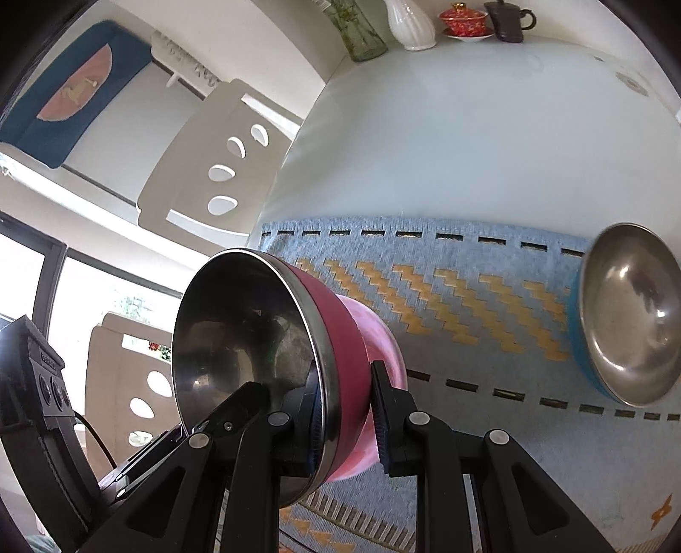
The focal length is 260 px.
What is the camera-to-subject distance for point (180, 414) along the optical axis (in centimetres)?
12.2

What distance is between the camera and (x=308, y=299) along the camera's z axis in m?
0.087

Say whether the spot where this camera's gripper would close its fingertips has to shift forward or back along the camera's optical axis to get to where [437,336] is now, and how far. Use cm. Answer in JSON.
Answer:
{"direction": "forward", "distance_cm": 6.7}

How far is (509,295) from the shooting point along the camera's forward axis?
0.176 metres

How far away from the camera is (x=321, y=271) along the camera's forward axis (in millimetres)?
270

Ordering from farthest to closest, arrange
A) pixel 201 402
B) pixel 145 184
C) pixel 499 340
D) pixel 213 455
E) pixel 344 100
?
pixel 344 100 > pixel 145 184 > pixel 499 340 > pixel 201 402 > pixel 213 455

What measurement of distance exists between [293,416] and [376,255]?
0.625 feet

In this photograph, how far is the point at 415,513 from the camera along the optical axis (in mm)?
157

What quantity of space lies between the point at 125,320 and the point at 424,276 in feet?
1.323

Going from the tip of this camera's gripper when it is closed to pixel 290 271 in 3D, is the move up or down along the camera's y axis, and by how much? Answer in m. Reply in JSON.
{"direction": "up", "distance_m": 0.047}

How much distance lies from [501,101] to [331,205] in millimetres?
274

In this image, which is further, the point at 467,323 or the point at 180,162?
the point at 180,162

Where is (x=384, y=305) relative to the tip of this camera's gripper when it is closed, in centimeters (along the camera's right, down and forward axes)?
(3.4, -3.3, 9.7)

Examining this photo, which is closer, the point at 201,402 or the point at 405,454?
the point at 405,454

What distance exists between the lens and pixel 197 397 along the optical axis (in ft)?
0.440

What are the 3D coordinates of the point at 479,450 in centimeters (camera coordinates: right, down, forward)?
(4.1, 4.5, 6.2)

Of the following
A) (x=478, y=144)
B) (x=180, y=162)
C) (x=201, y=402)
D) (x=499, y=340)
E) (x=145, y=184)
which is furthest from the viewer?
(x=180, y=162)

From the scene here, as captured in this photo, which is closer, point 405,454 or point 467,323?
point 405,454

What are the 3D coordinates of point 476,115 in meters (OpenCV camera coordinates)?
(0.163, -0.228, 0.233)

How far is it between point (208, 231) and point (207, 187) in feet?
0.248

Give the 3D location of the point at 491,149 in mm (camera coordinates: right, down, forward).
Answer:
(158, -161, 213)

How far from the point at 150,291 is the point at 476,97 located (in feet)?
5.322

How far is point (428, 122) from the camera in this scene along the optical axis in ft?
0.863

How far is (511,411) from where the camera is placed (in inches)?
5.95

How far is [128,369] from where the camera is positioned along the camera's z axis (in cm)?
30.2

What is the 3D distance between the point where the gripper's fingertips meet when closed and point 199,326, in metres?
0.090

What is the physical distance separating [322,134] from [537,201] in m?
0.323
